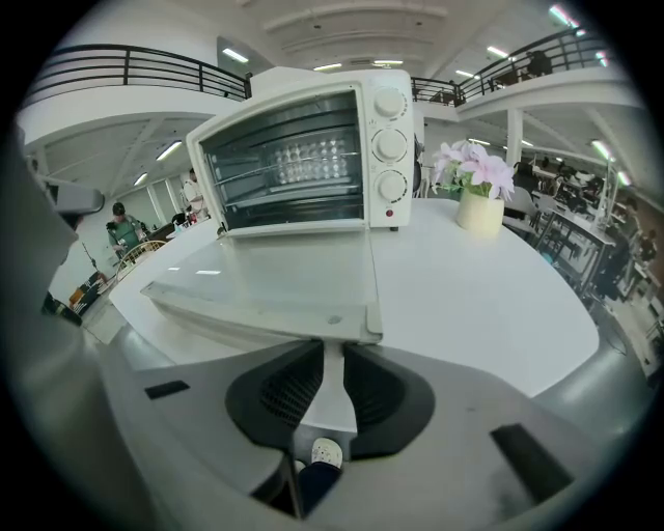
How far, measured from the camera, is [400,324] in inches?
5.65

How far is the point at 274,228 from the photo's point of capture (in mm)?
310

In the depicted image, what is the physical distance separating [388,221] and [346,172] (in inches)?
10.81

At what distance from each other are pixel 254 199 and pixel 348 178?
0.886 feet

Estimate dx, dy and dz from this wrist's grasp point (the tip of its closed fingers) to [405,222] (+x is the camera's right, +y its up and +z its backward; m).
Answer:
(0.136, 0.120, -0.150)

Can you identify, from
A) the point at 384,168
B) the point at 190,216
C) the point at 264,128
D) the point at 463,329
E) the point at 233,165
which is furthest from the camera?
the point at 190,216

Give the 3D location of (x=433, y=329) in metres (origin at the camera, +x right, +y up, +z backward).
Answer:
(0.100, -0.068, -0.131)

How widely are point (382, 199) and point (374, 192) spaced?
1.8cm

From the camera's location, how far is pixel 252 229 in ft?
1.044

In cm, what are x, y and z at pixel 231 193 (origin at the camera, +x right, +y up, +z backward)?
(-24.9, 16.7, -33.2)

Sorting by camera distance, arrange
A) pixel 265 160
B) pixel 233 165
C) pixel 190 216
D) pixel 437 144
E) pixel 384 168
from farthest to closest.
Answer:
pixel 437 144 → pixel 190 216 → pixel 265 160 → pixel 233 165 → pixel 384 168

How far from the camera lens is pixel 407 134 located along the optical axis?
0.175m

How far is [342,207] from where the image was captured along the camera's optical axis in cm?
28.3

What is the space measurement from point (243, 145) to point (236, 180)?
0.326 feet

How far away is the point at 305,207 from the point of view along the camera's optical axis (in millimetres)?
297

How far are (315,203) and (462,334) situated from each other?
0.969ft

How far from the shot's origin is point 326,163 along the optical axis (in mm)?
428

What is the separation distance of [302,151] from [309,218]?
27.3 cm

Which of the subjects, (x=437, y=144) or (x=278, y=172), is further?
(x=437, y=144)

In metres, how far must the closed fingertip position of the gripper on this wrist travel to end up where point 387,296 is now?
0.100

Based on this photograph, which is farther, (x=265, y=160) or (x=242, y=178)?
(x=265, y=160)

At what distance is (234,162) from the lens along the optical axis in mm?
328

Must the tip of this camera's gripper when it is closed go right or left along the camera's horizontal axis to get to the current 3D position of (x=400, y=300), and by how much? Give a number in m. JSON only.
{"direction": "right", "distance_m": 0.086}

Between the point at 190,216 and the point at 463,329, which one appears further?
the point at 190,216

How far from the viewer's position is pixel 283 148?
1.354 feet

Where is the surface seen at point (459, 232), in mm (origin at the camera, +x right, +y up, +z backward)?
(269, 58, -274)
